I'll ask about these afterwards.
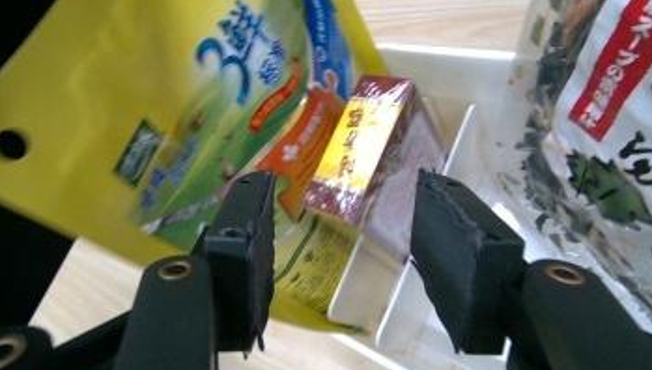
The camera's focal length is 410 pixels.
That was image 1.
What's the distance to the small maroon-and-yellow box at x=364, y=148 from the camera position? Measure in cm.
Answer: 14.6 centimetres
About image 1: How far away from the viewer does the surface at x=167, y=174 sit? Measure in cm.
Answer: 11.6 centimetres
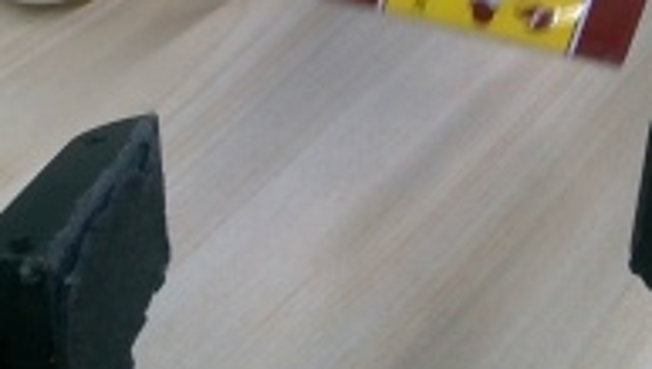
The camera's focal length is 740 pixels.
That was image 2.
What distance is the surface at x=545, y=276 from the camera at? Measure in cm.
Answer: 17.7 centimetres
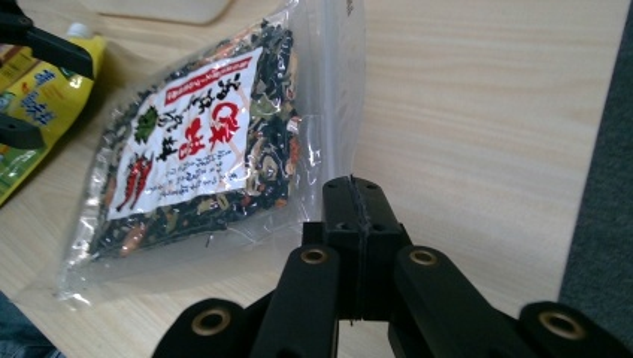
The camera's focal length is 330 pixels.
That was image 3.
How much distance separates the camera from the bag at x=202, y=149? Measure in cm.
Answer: 20.5 centimetres
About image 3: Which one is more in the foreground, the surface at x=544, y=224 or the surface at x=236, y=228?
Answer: the surface at x=544, y=224
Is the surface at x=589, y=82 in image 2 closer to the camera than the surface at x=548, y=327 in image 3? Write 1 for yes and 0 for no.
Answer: 0
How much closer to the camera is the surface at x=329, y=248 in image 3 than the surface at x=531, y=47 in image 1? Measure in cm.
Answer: 6.7 centimetres
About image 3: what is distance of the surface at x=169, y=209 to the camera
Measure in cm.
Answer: 20.4 centimetres
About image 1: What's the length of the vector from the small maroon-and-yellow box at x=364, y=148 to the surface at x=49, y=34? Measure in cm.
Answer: 9.9 centimetres
